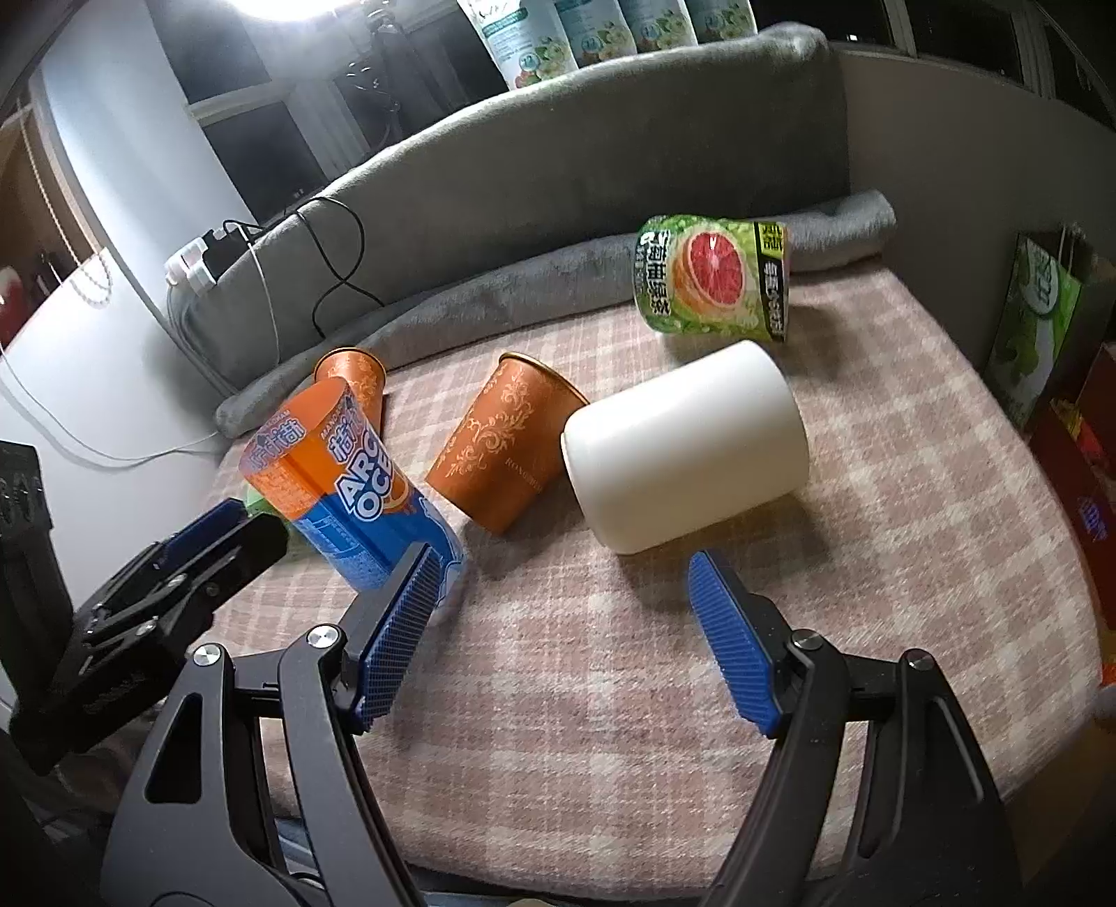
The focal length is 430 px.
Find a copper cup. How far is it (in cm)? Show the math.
Location: (501, 447)
Edge pixels: (467, 516), (557, 373)
Span in the image = √((557 − 467)² + (516 − 373)²) = 169 px
Actual span ≈ 8.5 cm
Distance = focal length × actual span ÷ span in the image = 430 × 8.5 ÷ 169 = 21.6 cm
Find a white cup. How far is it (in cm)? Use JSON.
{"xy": [684, 454], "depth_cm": 16.0}
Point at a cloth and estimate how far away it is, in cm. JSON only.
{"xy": [907, 531], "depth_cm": 15.1}
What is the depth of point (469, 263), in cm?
38.2
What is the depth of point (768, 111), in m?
0.244
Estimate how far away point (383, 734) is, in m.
0.178
